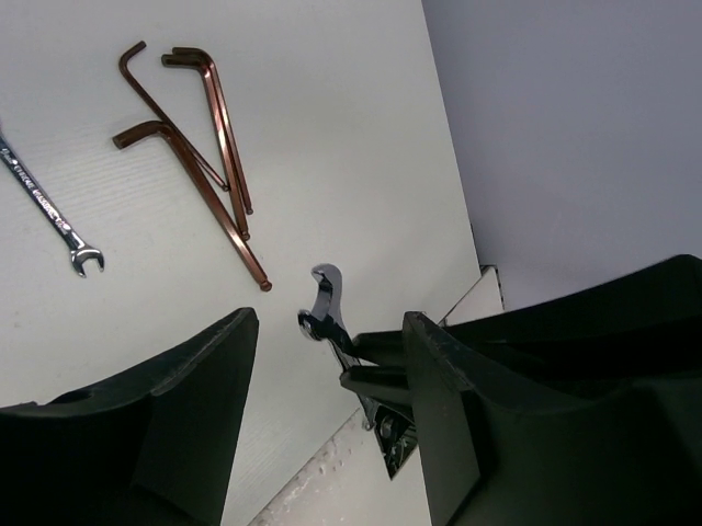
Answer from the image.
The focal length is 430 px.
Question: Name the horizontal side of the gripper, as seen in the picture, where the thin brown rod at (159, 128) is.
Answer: left

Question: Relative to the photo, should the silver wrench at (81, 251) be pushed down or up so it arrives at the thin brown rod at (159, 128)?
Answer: up

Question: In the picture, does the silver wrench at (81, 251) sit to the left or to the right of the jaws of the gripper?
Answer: left

